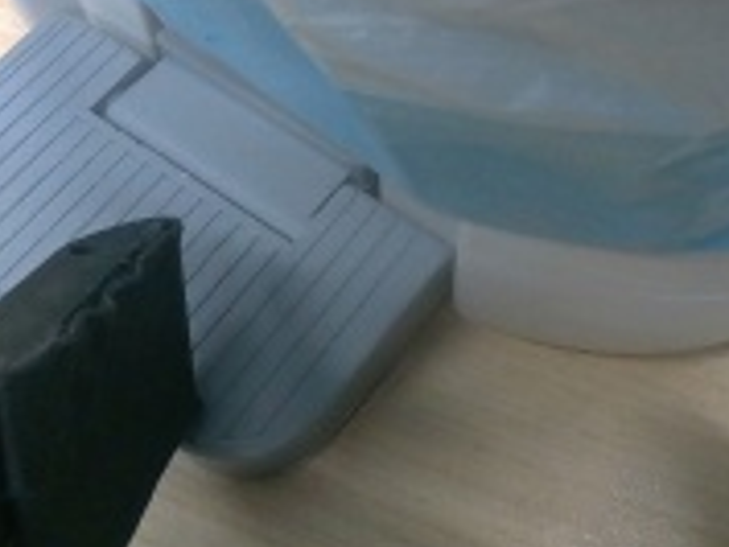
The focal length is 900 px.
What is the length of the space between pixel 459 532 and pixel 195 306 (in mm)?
43

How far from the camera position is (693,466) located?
0.371 feet

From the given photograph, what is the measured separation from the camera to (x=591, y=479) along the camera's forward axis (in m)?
0.113

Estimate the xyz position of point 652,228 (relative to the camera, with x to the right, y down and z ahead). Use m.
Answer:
(0.027, -0.004, 0.082)

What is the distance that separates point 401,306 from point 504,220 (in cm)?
2.1

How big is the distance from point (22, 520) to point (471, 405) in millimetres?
64

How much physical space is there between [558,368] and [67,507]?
69mm

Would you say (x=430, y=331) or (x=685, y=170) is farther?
(x=430, y=331)

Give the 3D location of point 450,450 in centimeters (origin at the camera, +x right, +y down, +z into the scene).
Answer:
(1.1, 2.2, 11.5)

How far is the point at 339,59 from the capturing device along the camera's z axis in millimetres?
66

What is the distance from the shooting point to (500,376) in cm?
12.0

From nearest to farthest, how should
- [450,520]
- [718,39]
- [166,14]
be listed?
[718,39], [166,14], [450,520]

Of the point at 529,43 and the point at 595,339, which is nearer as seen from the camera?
the point at 529,43

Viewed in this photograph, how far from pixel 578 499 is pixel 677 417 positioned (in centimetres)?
1.8

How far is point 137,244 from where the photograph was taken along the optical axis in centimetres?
8.3

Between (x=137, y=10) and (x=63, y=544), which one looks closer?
(x=63, y=544)

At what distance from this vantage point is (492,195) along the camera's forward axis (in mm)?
70

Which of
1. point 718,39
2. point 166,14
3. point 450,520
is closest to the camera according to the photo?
point 718,39

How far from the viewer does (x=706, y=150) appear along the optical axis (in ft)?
0.218

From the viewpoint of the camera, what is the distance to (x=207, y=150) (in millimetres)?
101

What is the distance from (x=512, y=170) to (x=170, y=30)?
5.4 centimetres

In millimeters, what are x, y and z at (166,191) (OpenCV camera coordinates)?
(-21, -9, 100)

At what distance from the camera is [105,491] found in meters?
0.076
